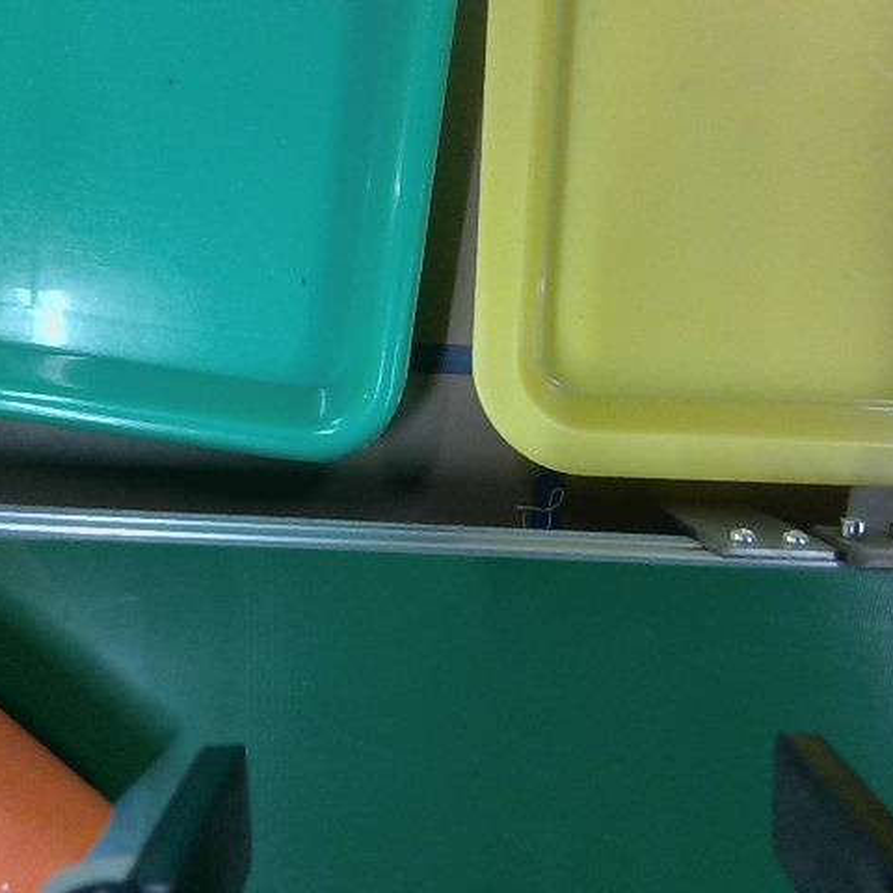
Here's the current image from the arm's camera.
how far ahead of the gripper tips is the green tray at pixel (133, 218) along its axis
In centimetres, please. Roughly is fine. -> 13 cm
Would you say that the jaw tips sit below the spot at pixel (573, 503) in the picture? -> yes
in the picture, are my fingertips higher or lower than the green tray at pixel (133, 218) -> lower
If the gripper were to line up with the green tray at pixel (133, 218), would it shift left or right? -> left
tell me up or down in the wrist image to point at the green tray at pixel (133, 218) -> up
